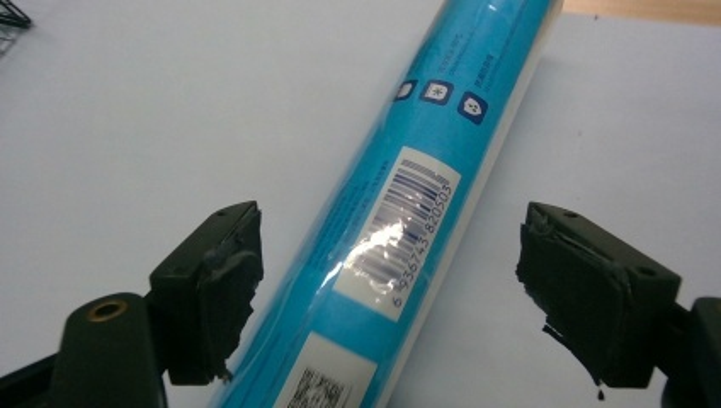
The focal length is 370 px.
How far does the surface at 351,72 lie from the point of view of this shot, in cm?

23.8cm

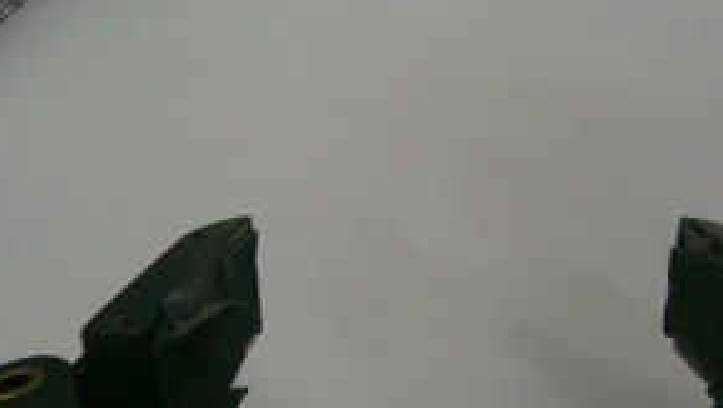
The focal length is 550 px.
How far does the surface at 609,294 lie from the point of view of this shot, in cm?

14.3cm

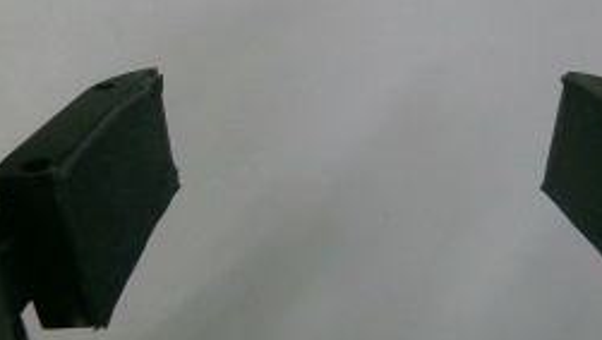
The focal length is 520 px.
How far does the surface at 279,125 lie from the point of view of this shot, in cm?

16.6cm

